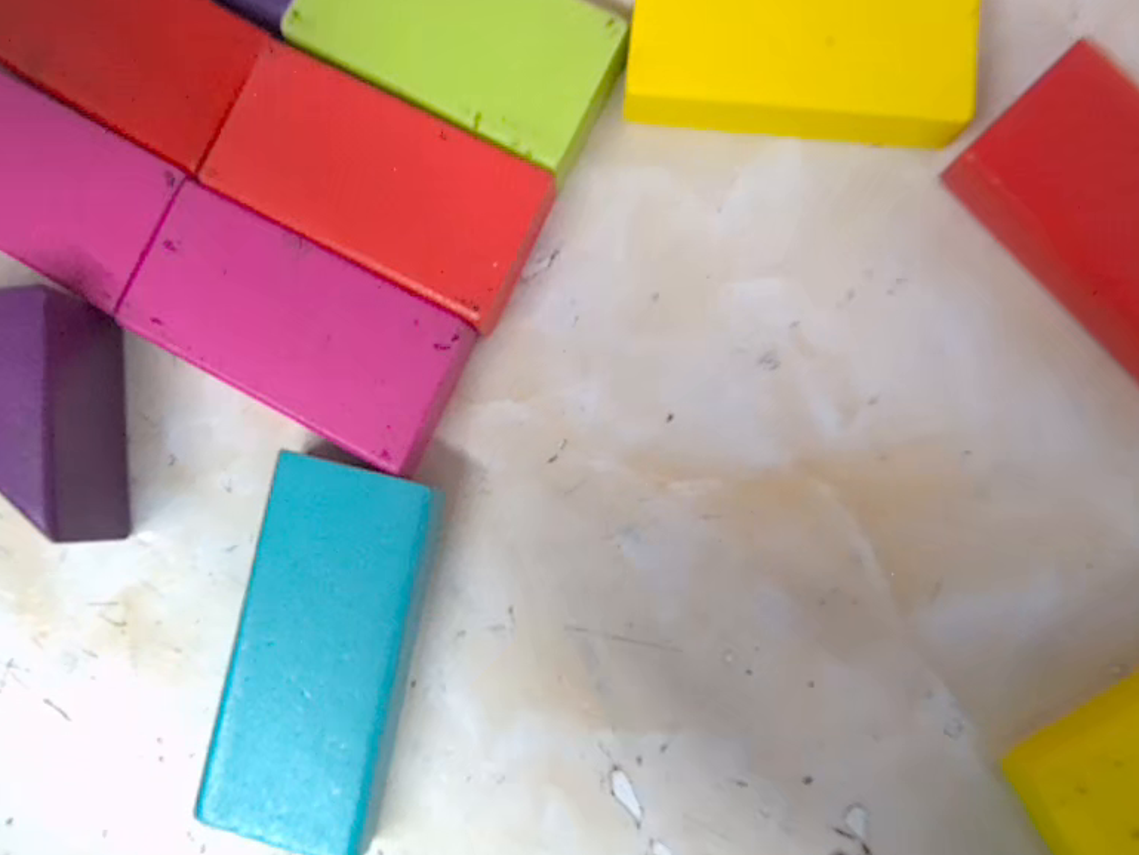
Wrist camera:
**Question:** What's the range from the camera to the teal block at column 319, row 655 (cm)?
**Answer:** 17.3cm

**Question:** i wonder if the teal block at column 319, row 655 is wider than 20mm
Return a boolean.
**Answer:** True

